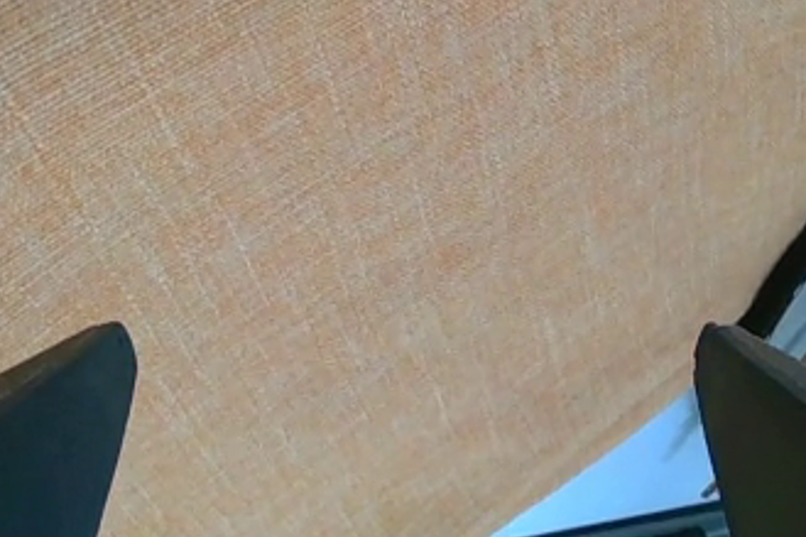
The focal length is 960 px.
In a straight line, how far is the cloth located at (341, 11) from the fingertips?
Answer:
Approximately 12.3 centimetres
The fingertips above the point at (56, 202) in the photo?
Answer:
No
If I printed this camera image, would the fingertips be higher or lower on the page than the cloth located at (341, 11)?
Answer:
Lower
